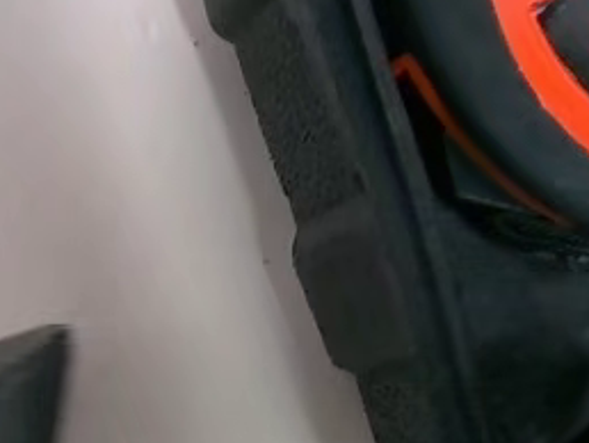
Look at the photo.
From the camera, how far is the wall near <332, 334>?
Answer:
~11 cm
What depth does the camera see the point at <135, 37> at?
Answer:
~12 cm
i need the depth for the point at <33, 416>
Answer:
~9 cm
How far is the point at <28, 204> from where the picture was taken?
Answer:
~11 cm
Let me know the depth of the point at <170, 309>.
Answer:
~11 cm
